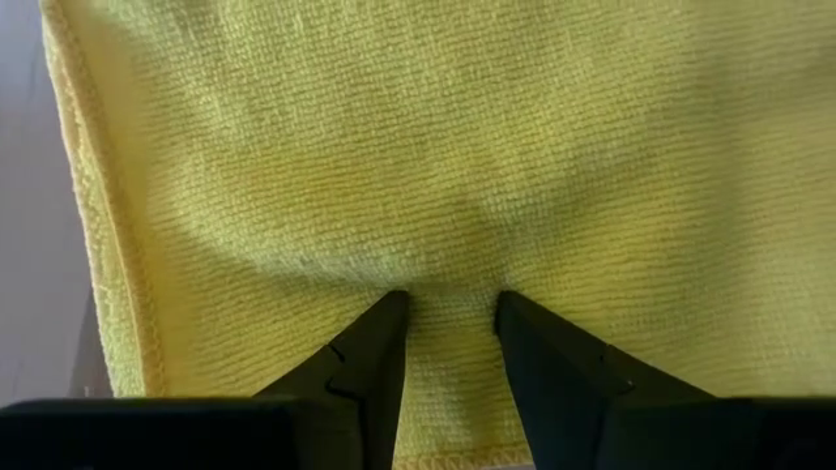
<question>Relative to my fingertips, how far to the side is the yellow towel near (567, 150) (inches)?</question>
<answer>right: 0.9 in</answer>
